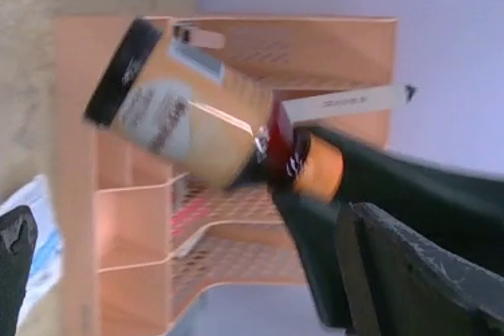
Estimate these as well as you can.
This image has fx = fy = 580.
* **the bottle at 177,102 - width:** 0.041 meters.
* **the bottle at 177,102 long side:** 0.098 meters.
